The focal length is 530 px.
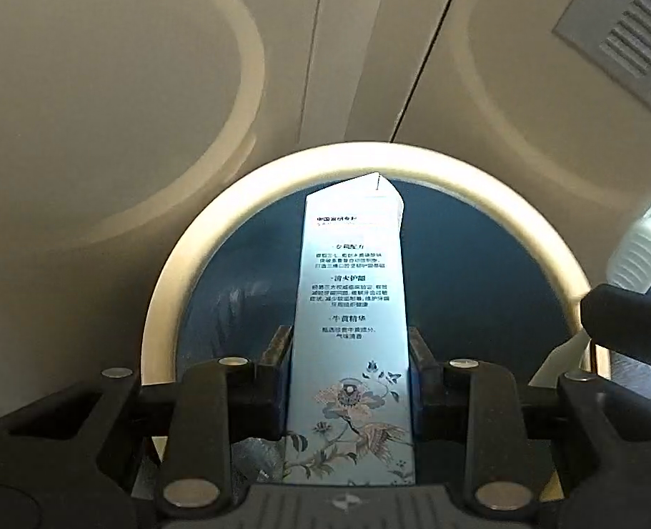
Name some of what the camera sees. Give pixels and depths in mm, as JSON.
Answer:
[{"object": "round bin", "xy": [221, 226], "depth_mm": 315}, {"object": "pale blue toothpaste box", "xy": [354, 304], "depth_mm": 132}]

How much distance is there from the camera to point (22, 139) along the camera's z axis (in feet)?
0.498

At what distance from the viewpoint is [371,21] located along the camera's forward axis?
0.328 metres

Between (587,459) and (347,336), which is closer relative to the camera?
(587,459)

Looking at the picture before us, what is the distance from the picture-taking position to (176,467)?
70 mm

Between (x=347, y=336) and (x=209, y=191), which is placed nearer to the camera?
(x=347, y=336)

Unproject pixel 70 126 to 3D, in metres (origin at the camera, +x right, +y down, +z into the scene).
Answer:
(-0.092, -0.047, 0.170)

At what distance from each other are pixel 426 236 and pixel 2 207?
0.303 metres

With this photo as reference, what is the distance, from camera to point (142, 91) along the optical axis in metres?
0.192

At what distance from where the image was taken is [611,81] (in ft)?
0.808

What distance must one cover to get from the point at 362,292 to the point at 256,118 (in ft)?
0.639

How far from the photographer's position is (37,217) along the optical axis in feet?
0.616

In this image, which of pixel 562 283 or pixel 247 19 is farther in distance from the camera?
pixel 562 283

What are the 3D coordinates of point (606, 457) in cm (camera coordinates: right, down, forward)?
(4.0, 2.9, 6.5)

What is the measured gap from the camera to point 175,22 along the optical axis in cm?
17.8

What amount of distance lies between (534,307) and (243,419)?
30.3cm

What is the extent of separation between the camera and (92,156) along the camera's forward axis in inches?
7.62

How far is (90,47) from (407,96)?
267 millimetres
